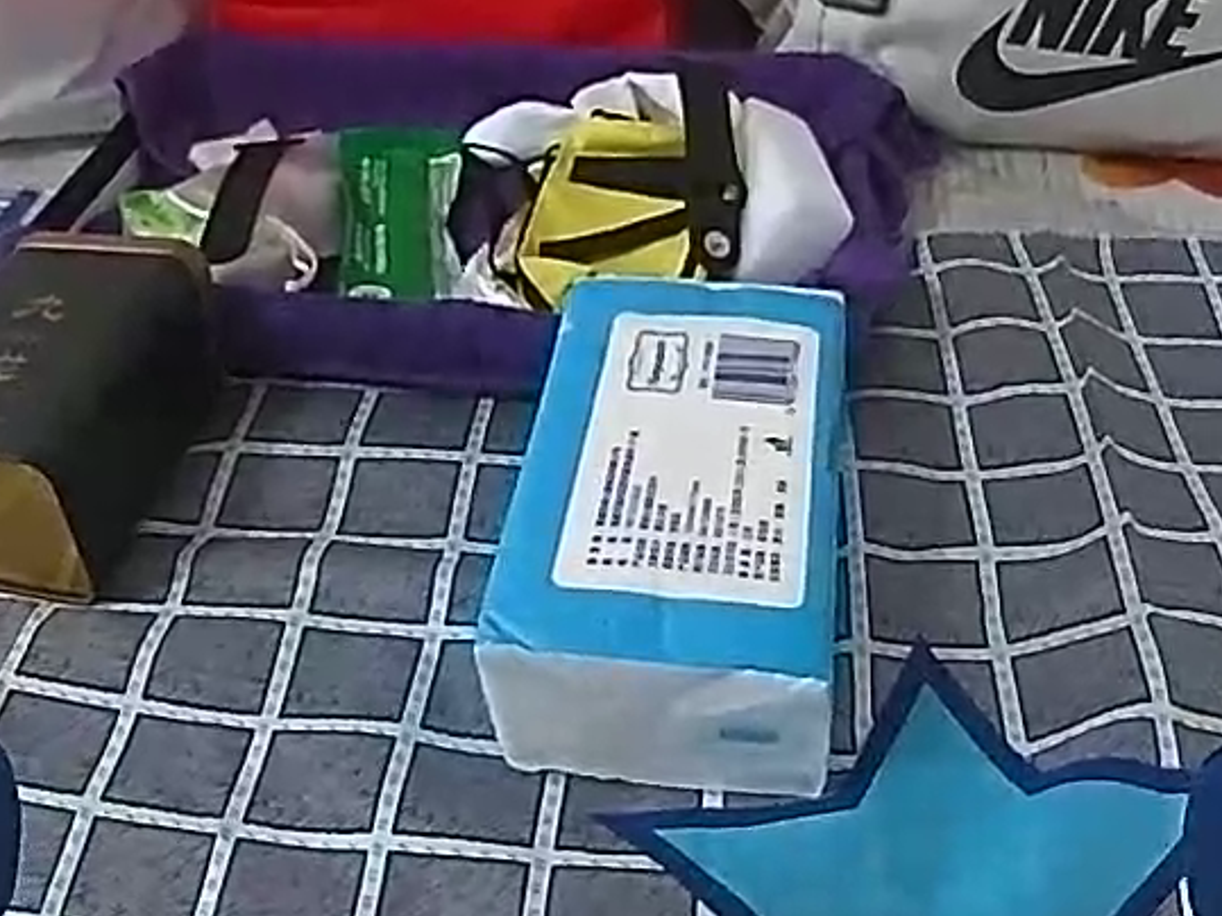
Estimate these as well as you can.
I want a half-size crop that includes the part of the purple fabric basket at (205, 89). Which half do I discard, right or left?
right
If the picture stays fixed, which way must the frame move to put the purple fabric basket at (205, 89) in the centre, right or left?
left
